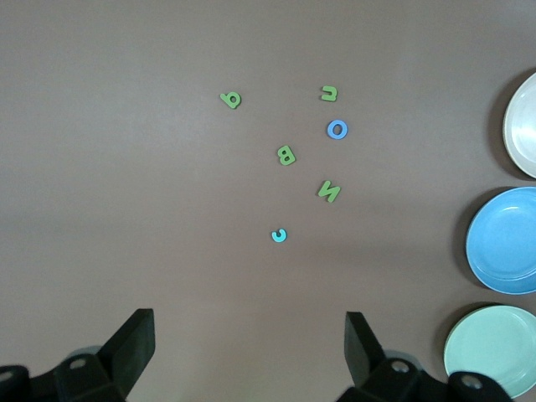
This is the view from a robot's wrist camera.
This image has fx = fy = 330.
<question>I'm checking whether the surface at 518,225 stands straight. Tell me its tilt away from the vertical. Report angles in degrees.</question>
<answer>About 90°</answer>
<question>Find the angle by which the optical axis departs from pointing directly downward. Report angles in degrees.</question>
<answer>About 8°</answer>
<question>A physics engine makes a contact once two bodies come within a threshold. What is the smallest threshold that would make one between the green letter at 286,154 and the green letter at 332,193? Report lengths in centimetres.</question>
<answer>About 6.6 cm</answer>
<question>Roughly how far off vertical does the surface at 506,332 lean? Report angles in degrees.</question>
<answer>About 89°</answer>
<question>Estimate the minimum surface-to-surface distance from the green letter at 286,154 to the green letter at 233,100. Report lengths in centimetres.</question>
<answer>About 10.4 cm</answer>
